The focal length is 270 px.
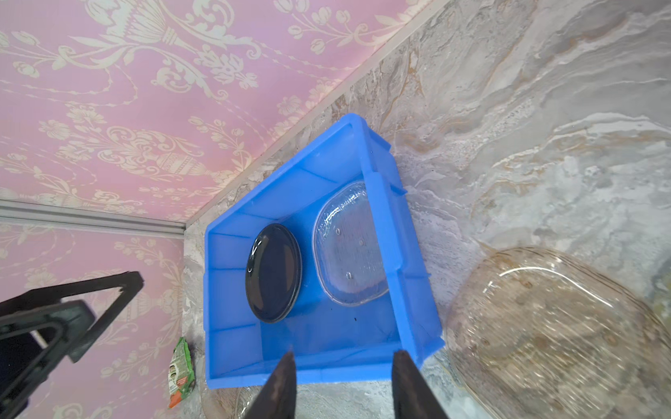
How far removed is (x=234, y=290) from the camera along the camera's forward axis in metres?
0.492

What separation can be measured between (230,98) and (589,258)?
516 millimetres

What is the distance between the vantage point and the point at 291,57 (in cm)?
42.1

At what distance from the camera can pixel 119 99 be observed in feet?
1.433

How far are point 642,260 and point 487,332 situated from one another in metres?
0.128

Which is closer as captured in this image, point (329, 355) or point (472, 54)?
point (472, 54)

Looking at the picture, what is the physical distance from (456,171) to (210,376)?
1.447ft

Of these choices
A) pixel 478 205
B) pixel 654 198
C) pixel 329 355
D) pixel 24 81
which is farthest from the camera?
pixel 24 81

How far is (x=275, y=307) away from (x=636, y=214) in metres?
0.430

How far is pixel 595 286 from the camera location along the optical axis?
213mm

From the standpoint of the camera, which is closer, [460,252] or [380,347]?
[460,252]

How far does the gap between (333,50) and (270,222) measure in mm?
289

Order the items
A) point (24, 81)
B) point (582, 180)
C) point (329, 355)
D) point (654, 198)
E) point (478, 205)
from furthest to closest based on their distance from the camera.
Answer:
point (24, 81)
point (329, 355)
point (478, 205)
point (582, 180)
point (654, 198)

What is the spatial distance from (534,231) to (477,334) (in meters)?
0.109

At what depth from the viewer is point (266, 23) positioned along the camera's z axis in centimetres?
36.9

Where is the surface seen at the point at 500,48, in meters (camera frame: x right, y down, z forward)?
(0.181, -0.165, 0.292)

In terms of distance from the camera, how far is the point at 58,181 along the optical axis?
0.592 m

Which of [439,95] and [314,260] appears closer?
[439,95]

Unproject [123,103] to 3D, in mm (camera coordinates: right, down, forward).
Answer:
(-342, -160, 446)

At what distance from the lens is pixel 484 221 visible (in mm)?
276

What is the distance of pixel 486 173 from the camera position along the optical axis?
0.282 m

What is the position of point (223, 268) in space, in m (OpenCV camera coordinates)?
(-0.201, 0.100, 0.491)

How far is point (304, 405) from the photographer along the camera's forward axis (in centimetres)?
40.2
